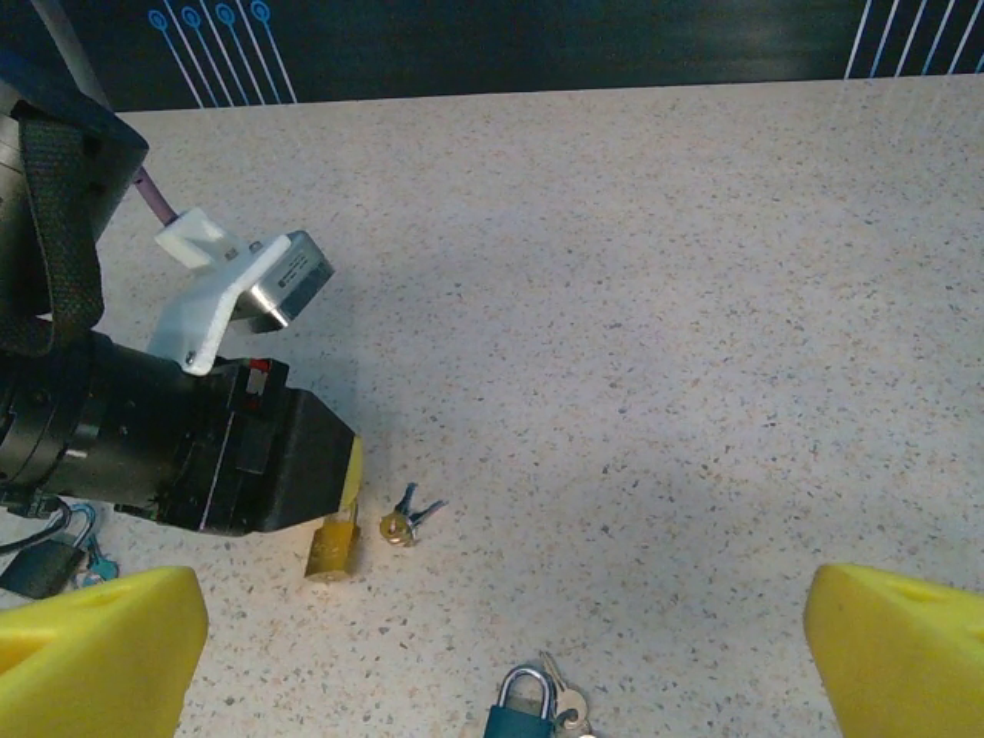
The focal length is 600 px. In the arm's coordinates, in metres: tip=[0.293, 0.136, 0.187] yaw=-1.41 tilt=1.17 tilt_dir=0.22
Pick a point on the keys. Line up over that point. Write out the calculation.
Keys: pixel (403, 520)
Spot straight below the gripper: below the image
Error right in the image ≈ -0.070 m
Error up in the image ≈ 0.103 m
Image right, in the arm's axes = (cos(yaw), sin(yaw)) = (cos(-1.41), sin(-1.41)) = (0.160, -0.987)
Image up, in the arm's axes = (-sin(yaw), cos(yaw)) = (0.987, 0.160)
Move = error right × image right + error up × image up = -0.070 × (0.160, -0.987) + 0.103 × (0.987, 0.160) = (0.090, 0.086) m
Goal = tip + move = (0.293, 0.136) + (0.090, 0.086) = (0.383, 0.222) m
Distance to move = √(0.090² + 0.086²) = 0.124 m
Lined up before the move (within 0.02 m)? 0.124 ≥ 0.02, so no
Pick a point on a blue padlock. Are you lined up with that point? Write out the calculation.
Blue padlock: pixel (523, 715)
Spot straight below the gripper: below the image
Error right in the image ≈ -0.015 m
Error up in the image ≈ 0.016 m
Image right, in the arm's axes = (cos(yaw), sin(yaw)) = (cos(-1.41), sin(-1.41)) = (0.160, -0.987)
Image up, in the arm's axes = (-sin(yaw), cos(yaw)) = (0.987, 0.160)
Move = error right × image right + error up × image up = -0.015 × (0.160, -0.987) + 0.016 × (0.987, 0.160) = (0.013, 0.017) m
Goal = tip + move = (0.293, 0.136) + (0.013, 0.017) = (0.306, 0.153) m
Distance to move = √(0.013² + 0.017²) = 0.021 m
Lined up (within 0.02 m)? 0.021 ≥ 0.02, so no
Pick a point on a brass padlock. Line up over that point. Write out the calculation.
Brass padlock: pixel (331, 546)
Spot straight below the gripper: below the image
Error right in the image ≈ -0.103 m
Error up in the image ≈ 0.089 m
Image right, in the arm's axes = (cos(yaw), sin(yaw)) = (cos(-1.41), sin(-1.41)) = (0.160, -0.987)
Image up, in the arm's axes = (-sin(yaw), cos(yaw)) = (0.987, 0.160)
Move = error right × image right + error up × image up = -0.103 × (0.160, -0.987) + 0.089 × (0.987, 0.160) = (0.071, 0.116) m
Goal = tip + move = (0.293, 0.136) + (0.071, 0.116) = (0.364, 0.252) m
Distance to move = √(0.071² + 0.116²) = 0.136 m
Lined up before the move (within 0.02 m)? 0.136 ≥ 0.02, so no
